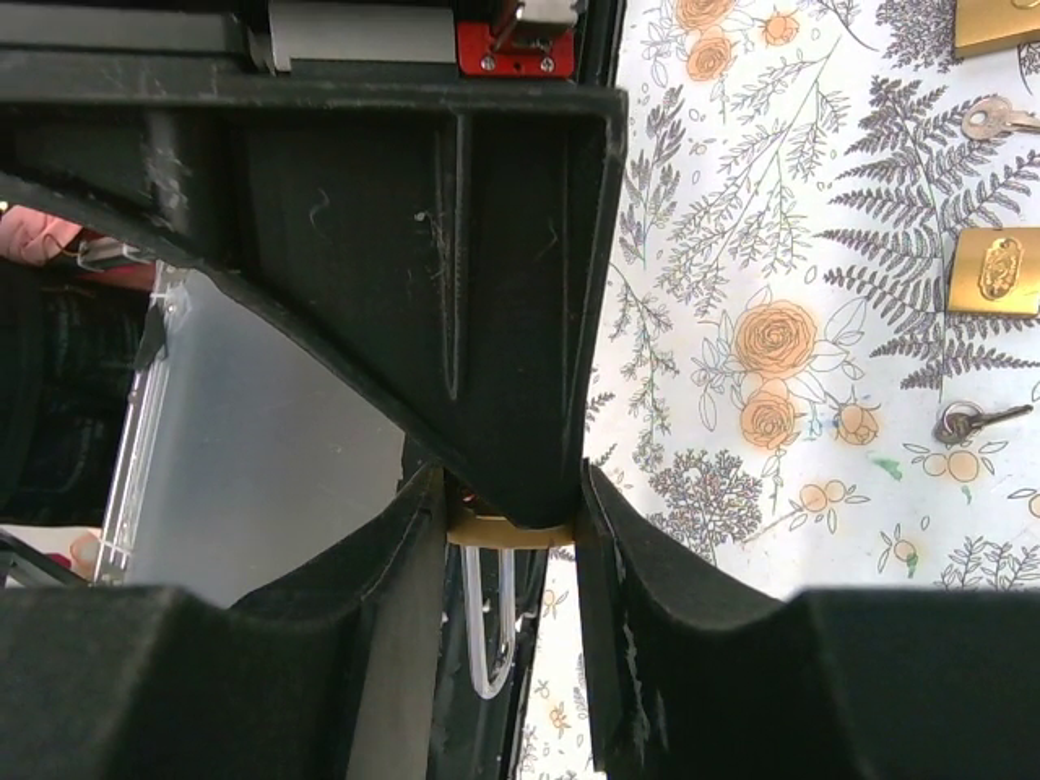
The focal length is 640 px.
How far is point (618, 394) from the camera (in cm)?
36.4
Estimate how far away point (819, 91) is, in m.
0.326
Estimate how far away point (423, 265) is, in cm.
10.8
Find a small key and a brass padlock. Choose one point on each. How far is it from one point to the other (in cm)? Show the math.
Small key: at (992, 117), depth ≈ 28.0 cm
Brass padlock: at (995, 280), depth ≈ 25.9 cm
Gap in the image plane ≈ 7.7 cm
Depth gap = 28.0 − 25.9 = 2.1 cm
Straight-line distance = √(gap in the image plane² + depth gap²) = √(7.7² + 2.1²) = 8.0 cm
